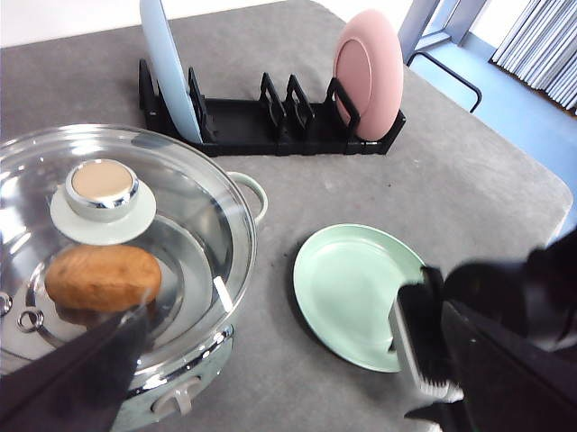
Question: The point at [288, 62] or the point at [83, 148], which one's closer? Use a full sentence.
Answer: Comparing the point at [83, 148] and the point at [288, 62], the smaller distance from the camera belongs to the point at [83, 148].

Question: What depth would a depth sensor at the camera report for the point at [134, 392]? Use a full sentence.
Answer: The camera is separated from the point at [134, 392] by 27.8 centimetres.

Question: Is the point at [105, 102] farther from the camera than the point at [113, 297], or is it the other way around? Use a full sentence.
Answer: When the point at [105, 102] and the point at [113, 297] are compared by camera distance, the farther is the point at [105, 102].

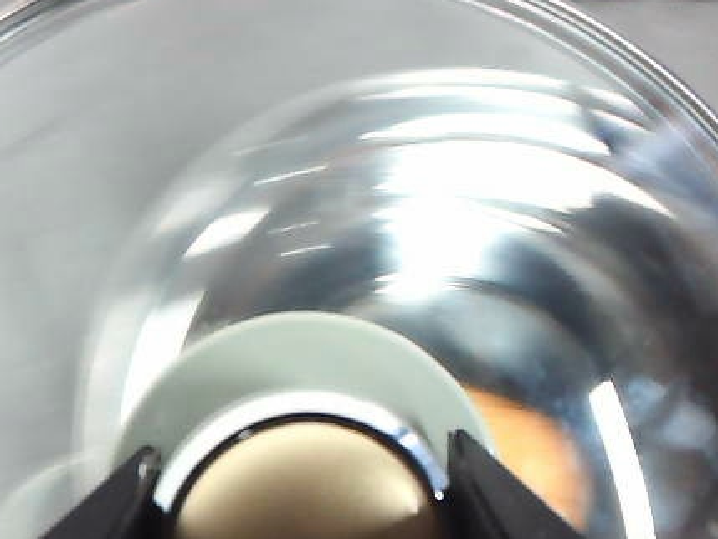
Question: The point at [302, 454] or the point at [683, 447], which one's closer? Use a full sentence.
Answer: Comparing the point at [683, 447] and the point at [302, 454], the smaller distance from the camera belongs to the point at [302, 454].

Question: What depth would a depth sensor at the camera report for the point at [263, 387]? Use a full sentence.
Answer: The camera is separated from the point at [263, 387] by 11.1 centimetres.

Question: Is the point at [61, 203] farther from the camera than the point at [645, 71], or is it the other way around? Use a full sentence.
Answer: When the point at [61, 203] and the point at [645, 71] are compared by camera distance, the farther is the point at [61, 203].

